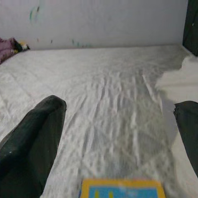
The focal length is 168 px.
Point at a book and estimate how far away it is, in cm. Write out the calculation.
Pixel: (121, 189)
Opposite edges: (81, 188), (163, 188)
Size in pixels = 163 - 81 = 82 px
Real size: about 16.4 cm
Depth = focal length * real size / size in pixels = 168 * 16.4 / 82 = 33.6 cm
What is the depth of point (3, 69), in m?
1.037
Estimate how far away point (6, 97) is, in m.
0.705
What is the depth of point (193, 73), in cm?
44.5
